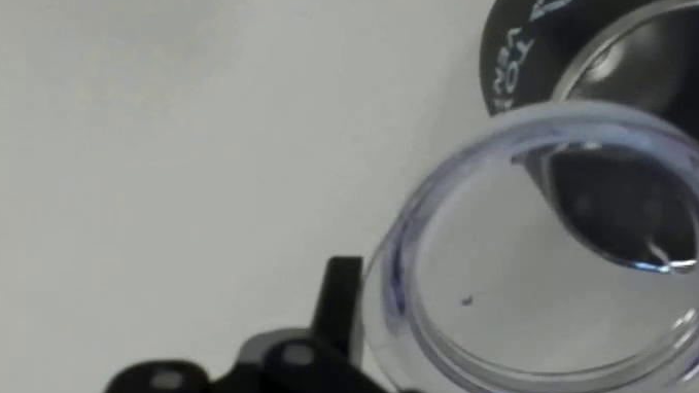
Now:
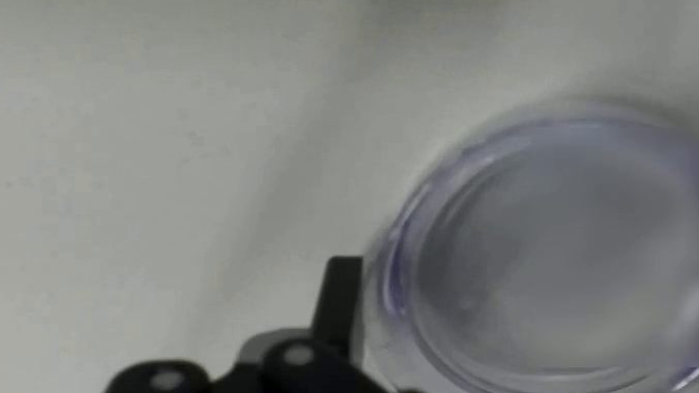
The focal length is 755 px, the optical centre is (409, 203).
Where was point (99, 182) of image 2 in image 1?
out of view
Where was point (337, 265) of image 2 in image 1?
on the gripper
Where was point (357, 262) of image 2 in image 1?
on the gripper
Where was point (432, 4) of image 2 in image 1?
out of view
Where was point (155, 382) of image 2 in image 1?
on the gripper
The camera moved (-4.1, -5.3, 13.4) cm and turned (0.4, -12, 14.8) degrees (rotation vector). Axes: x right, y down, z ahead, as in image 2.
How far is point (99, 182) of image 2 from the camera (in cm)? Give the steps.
Same point in image 1: out of view, so can't triangulate
Depth ≈ 15.7 cm
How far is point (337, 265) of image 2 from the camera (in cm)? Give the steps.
Same point in image 1: it moves with the camera, so can't triangulate
Depth ≈ 15.0 cm
